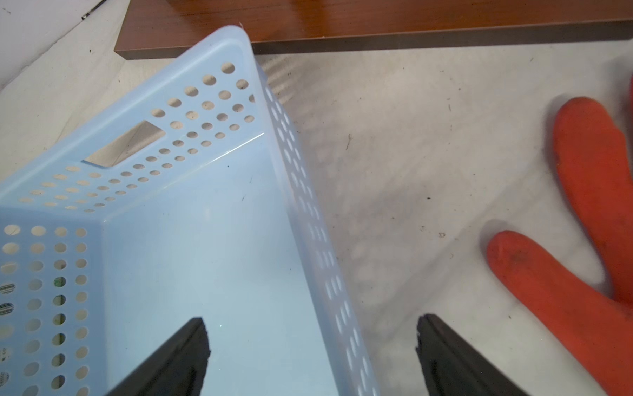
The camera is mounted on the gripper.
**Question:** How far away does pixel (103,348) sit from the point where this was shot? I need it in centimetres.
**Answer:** 22.4 cm

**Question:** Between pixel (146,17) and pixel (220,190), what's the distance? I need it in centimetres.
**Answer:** 23.9 cm

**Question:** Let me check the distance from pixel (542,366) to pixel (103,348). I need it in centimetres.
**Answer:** 34.5 cm

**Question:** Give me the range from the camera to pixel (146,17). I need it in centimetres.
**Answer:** 27.9 cm

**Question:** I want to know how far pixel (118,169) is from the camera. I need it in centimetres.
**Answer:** 20.1 cm

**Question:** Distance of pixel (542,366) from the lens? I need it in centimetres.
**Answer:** 13.3 cm

